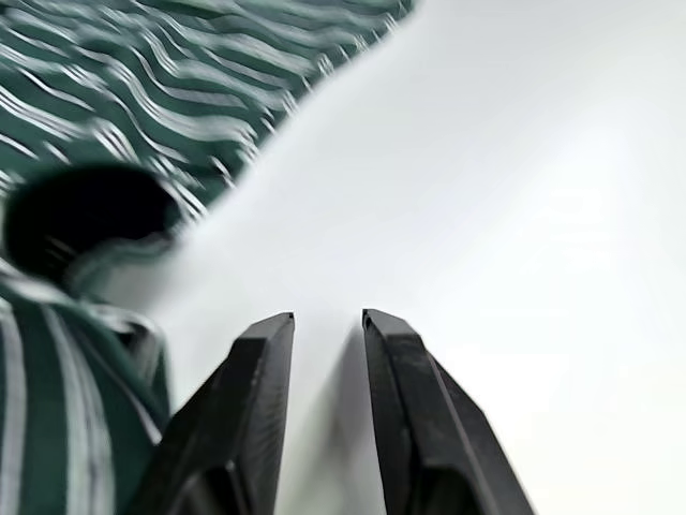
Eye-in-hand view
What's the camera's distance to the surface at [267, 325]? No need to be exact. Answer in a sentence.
The distance from the camera to the surface at [267, 325] is 8 cm.

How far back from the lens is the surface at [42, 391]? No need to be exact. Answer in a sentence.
The range from the camera to the surface at [42, 391] is 9 cm.

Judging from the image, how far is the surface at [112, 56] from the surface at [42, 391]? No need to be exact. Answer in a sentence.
Going straight from the surface at [112, 56] to the surface at [42, 391] covers 22 cm.

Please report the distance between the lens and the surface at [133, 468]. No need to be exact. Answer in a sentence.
The estimated depth of the surface at [133, 468] from the camera is 9 cm.

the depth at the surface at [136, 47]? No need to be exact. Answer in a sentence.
In this image, the depth of the surface at [136, 47] is roughly 22 cm.

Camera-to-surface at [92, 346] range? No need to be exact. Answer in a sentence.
From the viewpoint of this photo, the surface at [92, 346] is 9 cm away.

